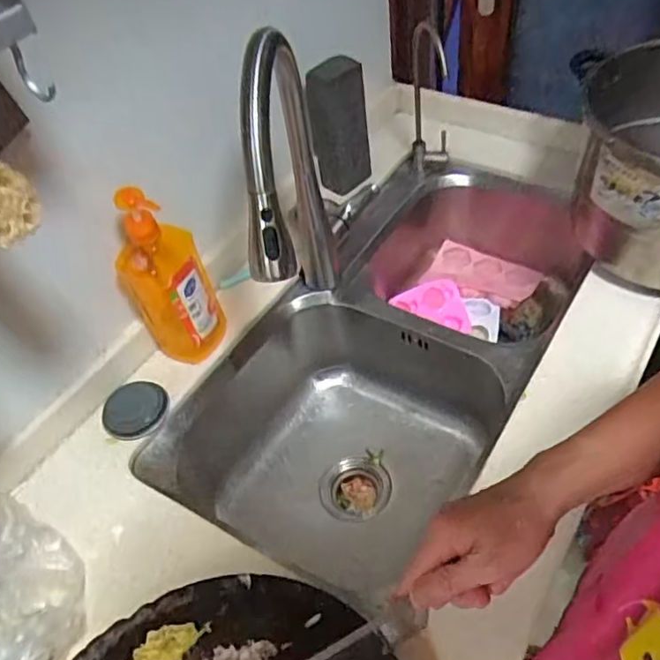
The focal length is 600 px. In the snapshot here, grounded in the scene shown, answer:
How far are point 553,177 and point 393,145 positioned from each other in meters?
0.35

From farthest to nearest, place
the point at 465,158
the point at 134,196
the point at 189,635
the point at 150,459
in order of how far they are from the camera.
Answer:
1. the point at 465,158
2. the point at 150,459
3. the point at 134,196
4. the point at 189,635

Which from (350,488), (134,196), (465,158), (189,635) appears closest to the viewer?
(189,635)

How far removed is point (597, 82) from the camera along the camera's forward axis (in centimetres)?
85.7

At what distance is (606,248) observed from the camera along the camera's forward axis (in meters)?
0.88

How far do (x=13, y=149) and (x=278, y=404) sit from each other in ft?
1.81

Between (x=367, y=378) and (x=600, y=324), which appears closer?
(x=600, y=324)

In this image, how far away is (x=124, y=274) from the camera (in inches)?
29.79

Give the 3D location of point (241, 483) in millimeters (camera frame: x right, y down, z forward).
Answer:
(-139, 247, 956)

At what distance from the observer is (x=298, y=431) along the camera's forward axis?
102.2 centimetres

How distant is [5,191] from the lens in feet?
1.47

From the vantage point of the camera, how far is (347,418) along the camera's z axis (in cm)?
102.3

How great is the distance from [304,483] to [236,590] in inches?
14.92

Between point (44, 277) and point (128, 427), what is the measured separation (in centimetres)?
20.8

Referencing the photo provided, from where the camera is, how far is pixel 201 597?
59.2 cm

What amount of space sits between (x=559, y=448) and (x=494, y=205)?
2.537ft

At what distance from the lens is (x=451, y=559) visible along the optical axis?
0.42 m

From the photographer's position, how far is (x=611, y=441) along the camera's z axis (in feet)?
1.35

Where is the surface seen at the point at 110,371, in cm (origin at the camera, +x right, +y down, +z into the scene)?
(-28.7, 5.8, 81.9)

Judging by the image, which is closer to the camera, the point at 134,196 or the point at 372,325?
the point at 134,196

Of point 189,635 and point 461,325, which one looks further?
point 461,325

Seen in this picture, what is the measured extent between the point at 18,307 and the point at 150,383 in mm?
181

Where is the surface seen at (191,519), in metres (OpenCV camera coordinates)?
(-0.160, 0.222, 0.702)
